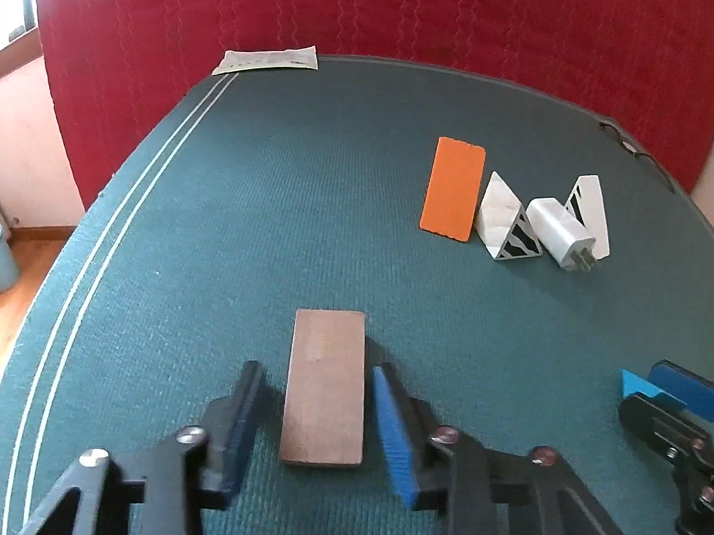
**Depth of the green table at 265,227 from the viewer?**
~19 centimetres

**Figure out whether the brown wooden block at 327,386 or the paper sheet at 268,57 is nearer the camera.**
The brown wooden block

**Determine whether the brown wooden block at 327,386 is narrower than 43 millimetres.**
Yes

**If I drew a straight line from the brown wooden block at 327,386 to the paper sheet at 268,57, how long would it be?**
~48 centimetres

